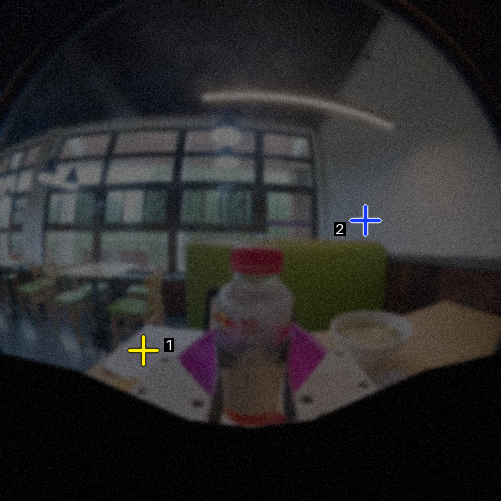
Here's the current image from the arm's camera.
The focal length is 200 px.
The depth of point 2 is 1.72 m.
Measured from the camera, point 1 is 0.40 m away.
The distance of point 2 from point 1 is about 2.02 m.
